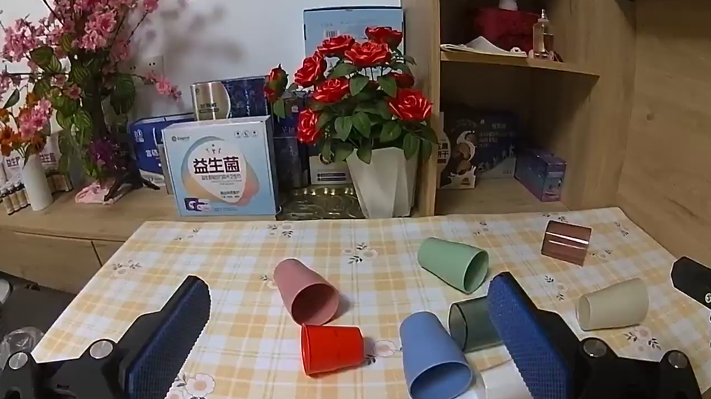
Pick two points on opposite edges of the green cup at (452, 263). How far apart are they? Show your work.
True span ≈ 6.3 cm
Edge pixels: (446, 282), (459, 243)
Apparent span = √((459 − 446)² + (282 − 243)²) = 41 px
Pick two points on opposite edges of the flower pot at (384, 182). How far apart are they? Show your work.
True span ≈ 13.3 cm
Edge pixels: (354, 184), (414, 180)
Apparent span = √((414 − 354)² + (184 − 180)²) = 60 px
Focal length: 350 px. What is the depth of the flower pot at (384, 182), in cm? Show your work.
Depth = focal length × true span / apparent span = 350 × 13.3 / 60 = 77.6 cm
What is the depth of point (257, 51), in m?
0.976
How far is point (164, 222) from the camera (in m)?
0.742
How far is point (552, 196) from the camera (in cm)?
83.2
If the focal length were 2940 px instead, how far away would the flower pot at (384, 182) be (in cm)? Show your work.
Depth = focal length × true span / apparent span = 2940 × 13.3 / 60 = 651.7 cm
